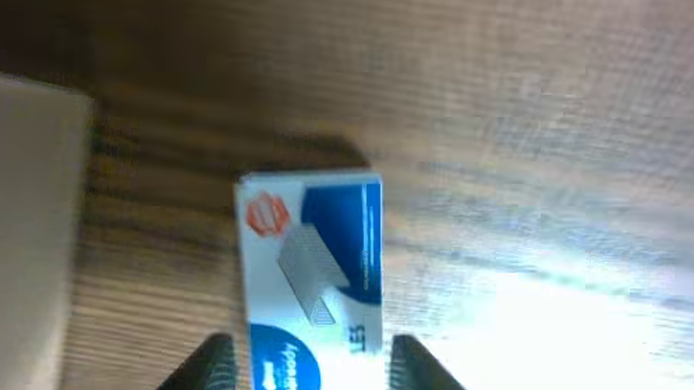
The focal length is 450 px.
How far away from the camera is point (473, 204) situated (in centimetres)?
11.1

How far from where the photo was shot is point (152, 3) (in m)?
0.10

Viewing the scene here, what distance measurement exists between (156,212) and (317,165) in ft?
0.14

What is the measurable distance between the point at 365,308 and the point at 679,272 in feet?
0.26

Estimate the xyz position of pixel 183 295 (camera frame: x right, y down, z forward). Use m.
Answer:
(-0.043, 0.026, 0.115)

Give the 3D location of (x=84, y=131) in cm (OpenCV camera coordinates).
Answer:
(-6.5, -1.6, 10.6)

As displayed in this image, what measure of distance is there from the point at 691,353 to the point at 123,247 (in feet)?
0.48

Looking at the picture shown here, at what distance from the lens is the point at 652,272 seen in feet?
0.38

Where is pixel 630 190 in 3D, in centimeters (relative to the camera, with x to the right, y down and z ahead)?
(6.6, -0.1, 11.1)

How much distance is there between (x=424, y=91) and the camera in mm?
106

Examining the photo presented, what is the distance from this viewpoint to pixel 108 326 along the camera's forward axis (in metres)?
0.12

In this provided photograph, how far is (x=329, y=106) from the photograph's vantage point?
0.347 ft

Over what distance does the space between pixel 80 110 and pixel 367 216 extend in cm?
7.4

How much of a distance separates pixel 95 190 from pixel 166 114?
0.03 meters

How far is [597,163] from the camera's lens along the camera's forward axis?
10.9 cm

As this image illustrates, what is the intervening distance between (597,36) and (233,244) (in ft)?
0.32

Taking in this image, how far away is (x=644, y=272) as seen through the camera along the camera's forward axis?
0.12 m

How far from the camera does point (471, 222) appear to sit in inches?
4.41
